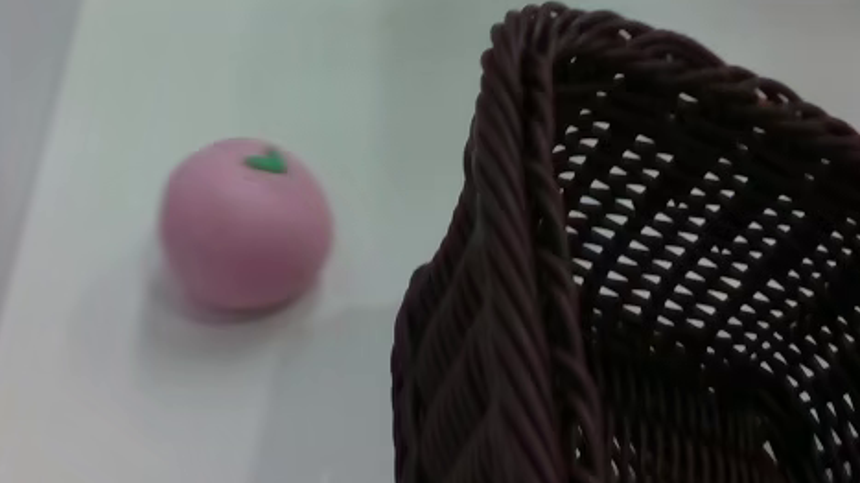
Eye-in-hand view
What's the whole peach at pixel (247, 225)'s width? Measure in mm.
approx. 63 mm
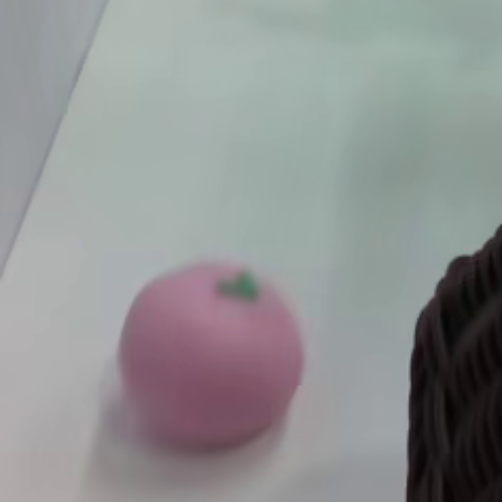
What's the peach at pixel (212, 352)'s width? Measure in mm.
approx. 63 mm
